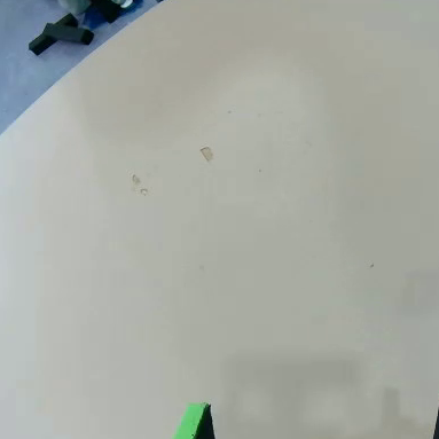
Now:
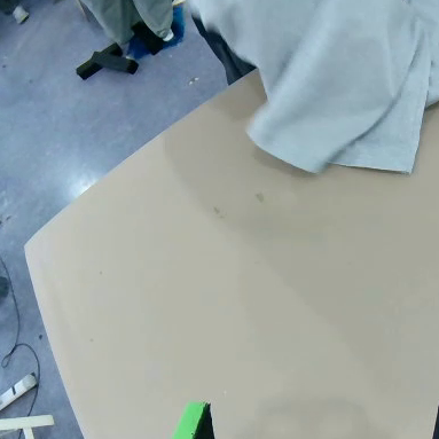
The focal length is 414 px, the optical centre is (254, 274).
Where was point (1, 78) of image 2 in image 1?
out of view
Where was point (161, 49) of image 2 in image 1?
[118, 17]
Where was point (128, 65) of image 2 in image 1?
[83, 36]
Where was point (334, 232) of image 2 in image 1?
[338, 207]
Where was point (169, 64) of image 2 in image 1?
[125, 31]
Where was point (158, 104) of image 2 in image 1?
hidden
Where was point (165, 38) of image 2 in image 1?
[123, 4]
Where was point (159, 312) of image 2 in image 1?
[52, 350]
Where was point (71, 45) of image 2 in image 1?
[26, 20]
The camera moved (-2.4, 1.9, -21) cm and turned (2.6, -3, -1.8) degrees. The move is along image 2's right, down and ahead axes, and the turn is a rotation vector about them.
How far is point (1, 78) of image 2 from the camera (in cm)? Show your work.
Same point in image 1: out of view, so can't triangulate
Estimated depth ≈ 232.7 cm
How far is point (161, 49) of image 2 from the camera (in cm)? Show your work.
Same point in image 1: (118, 17)
Lens distortion: too large to triangulate
Estimated depth ≈ 184.7 cm
